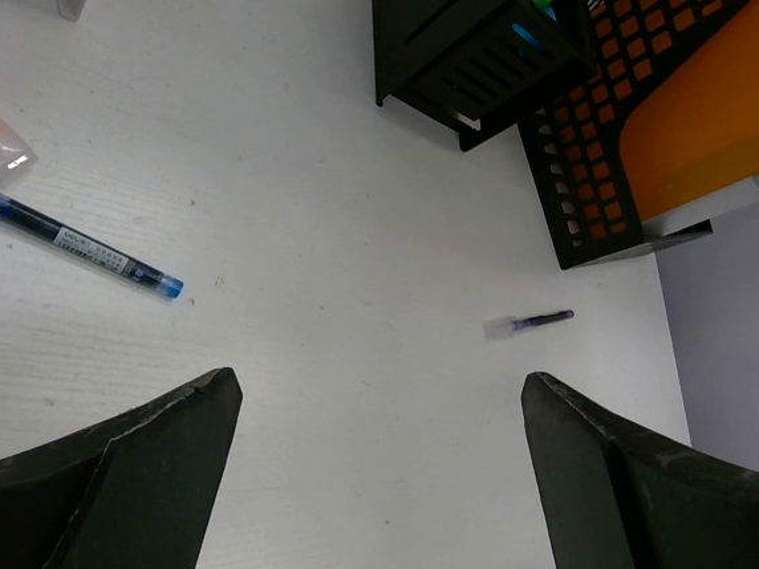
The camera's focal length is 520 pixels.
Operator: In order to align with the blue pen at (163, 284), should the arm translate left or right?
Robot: Left.
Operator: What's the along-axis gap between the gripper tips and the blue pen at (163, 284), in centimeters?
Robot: About 9.4 centimeters.
